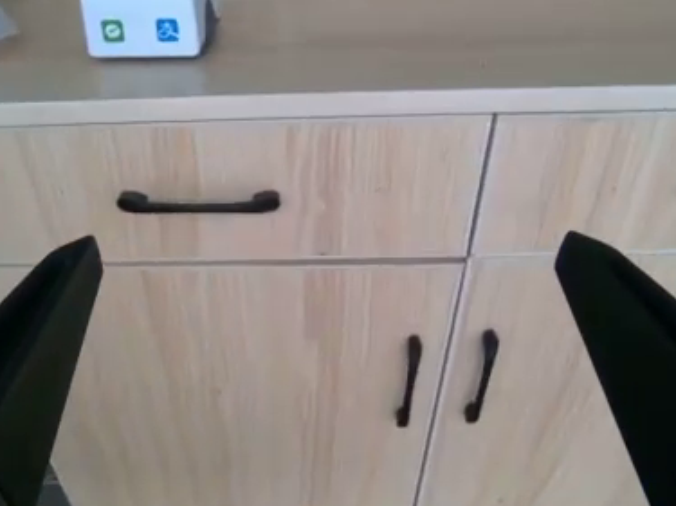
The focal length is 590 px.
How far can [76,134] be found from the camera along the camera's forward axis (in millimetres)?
438

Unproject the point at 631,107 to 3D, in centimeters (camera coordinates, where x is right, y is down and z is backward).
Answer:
(21.9, -10.9, -46.8)

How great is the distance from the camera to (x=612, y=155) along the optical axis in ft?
1.614

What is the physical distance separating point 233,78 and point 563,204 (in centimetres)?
29.3

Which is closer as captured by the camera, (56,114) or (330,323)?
(56,114)

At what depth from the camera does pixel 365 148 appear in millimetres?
468

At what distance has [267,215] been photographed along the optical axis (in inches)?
19.65

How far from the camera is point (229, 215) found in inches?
19.47

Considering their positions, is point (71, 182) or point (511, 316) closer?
point (71, 182)

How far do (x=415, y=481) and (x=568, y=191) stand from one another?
445mm

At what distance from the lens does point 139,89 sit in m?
0.441

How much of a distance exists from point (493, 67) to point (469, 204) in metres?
0.110

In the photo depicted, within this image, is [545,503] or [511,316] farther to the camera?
[545,503]

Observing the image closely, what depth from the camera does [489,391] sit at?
673mm

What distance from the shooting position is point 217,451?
0.710 metres

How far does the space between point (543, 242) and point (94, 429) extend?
53.4cm

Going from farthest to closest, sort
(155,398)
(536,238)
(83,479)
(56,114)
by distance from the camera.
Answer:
(83,479), (155,398), (536,238), (56,114)

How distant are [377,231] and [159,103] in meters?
0.209

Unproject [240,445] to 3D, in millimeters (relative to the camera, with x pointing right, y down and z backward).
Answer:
(-120, 235, -704)

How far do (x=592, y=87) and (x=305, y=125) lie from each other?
21.4 cm

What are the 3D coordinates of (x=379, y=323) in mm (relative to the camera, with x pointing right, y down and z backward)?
(39, 70, -586)

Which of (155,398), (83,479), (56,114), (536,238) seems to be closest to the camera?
(56,114)

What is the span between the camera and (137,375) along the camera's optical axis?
0.614m
